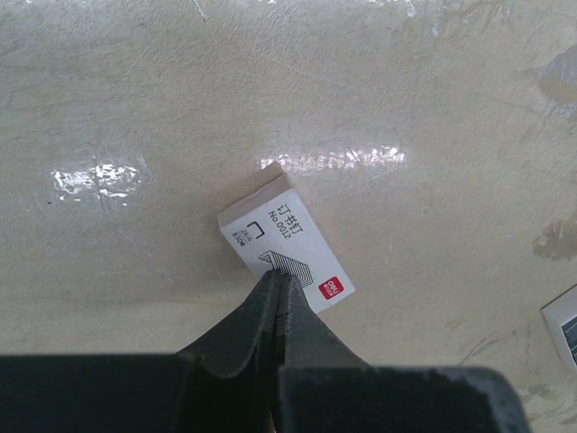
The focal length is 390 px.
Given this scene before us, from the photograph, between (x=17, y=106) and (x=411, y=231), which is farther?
(x=411, y=231)

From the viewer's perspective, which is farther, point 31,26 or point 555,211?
point 555,211

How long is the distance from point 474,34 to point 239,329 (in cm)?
13.7

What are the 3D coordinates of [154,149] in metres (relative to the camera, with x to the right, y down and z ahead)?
(-0.047, -0.023, 0.138)

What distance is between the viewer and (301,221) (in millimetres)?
139

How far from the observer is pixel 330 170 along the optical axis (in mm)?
155

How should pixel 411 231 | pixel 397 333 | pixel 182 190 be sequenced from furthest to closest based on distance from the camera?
1. pixel 397 333
2. pixel 411 231
3. pixel 182 190

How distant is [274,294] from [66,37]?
9.9cm

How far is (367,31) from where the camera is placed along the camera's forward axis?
0.136 m

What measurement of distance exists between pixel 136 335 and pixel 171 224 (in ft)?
0.177

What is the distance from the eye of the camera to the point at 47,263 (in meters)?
0.147

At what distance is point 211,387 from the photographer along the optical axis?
42 millimetres

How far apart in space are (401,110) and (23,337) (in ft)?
0.567

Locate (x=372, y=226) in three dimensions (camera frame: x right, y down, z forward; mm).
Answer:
(36, 4, 169)

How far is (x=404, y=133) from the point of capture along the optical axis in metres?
0.155

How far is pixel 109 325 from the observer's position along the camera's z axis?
16.2 cm

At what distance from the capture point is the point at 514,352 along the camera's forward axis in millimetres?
226

